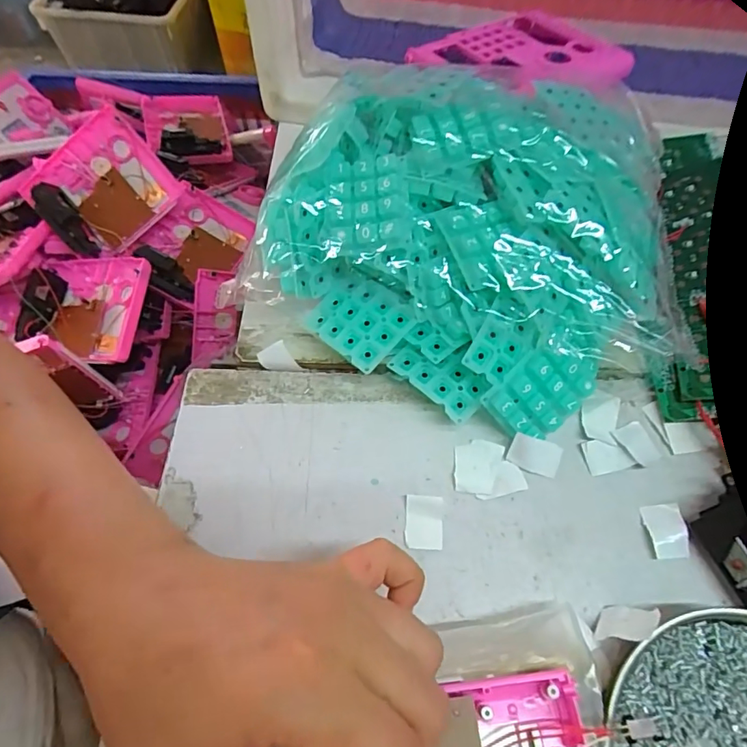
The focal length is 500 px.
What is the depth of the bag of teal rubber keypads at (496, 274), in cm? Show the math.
Edge pixels: (238, 274), (672, 274)
Physical span ≈ 27.0 cm
Span in the image = 672 - 238 = 434 px
Distance = focal length · physical span / span in the image = 500 · 27.0 / 434 = 31.1 cm
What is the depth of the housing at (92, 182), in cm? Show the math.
Edge pixels: (54, 233), (148, 146)
Physical span ≈ 16.1 cm
Span in the image = √((148 - 54)² + (233 - 146)²) = 128 px
Distance = focal length · physical span / span in the image = 500 · 16.1 / 128 = 62.9 cm
